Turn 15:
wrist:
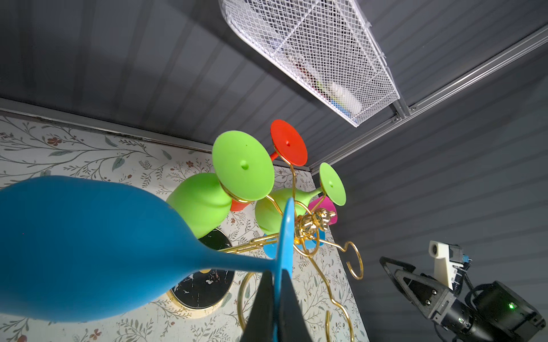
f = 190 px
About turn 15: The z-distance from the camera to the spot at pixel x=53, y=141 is 335 millimeters.
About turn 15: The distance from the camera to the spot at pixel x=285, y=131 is 295 millimeters.
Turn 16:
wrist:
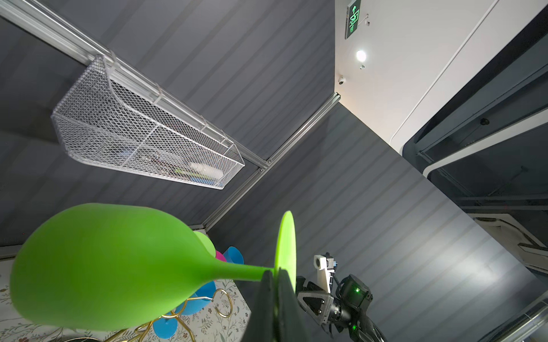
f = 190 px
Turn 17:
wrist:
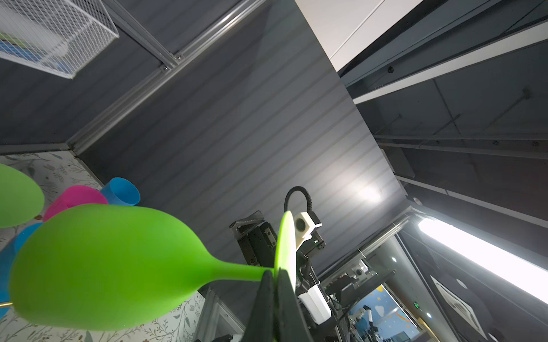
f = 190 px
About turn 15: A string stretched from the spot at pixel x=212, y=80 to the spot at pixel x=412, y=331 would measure 991 millimeters.
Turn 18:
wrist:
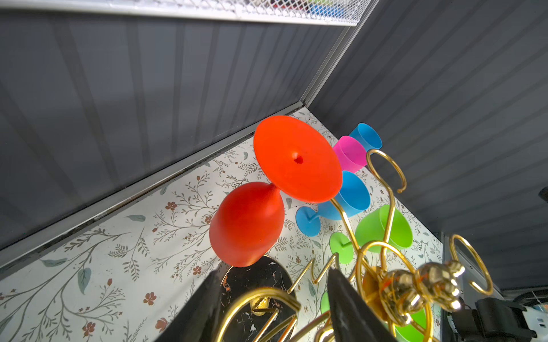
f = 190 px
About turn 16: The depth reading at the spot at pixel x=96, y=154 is 281 millimeters.
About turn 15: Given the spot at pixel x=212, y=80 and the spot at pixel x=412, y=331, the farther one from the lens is the spot at pixel x=412, y=331.
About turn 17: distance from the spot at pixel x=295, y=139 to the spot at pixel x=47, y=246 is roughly 712 millimeters
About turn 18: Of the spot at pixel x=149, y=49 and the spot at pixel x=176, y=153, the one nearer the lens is the spot at pixel x=149, y=49.
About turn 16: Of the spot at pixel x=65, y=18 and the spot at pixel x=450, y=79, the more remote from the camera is the spot at pixel x=450, y=79.
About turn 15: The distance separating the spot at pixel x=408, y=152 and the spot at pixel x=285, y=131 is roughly 679 millimeters.
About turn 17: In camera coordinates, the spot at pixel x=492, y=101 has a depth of 2052 millimeters.
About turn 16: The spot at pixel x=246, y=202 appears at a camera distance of 1033 millimeters.
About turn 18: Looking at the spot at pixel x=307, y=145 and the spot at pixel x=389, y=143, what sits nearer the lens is the spot at pixel x=307, y=145.
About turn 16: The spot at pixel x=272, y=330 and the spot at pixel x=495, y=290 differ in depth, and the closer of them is the spot at pixel x=272, y=330.
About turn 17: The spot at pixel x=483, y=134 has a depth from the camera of 2275 millimeters.
